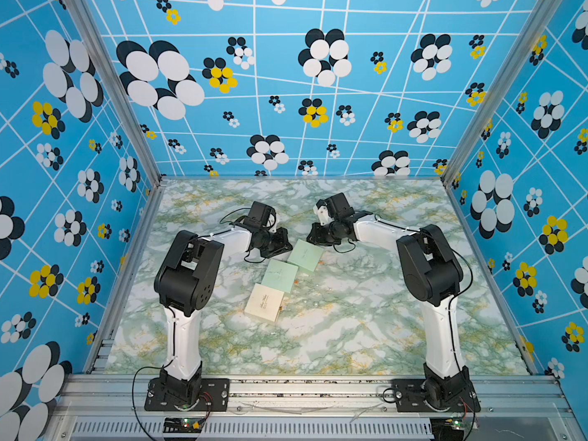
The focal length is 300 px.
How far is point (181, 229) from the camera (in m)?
1.08
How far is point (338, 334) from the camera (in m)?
0.85
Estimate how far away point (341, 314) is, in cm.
88.4
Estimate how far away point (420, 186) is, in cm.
120.1
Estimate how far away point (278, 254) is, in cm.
92.7
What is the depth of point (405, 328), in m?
0.86
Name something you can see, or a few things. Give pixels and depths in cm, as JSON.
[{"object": "beige drawer jewelry box", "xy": [264, 303], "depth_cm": 86.7}]
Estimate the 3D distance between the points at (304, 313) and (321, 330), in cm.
6.5
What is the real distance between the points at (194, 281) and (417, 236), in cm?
44.1
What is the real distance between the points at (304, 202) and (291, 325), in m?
0.46
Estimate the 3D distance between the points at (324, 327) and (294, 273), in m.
0.18
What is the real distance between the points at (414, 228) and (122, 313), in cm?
83.4
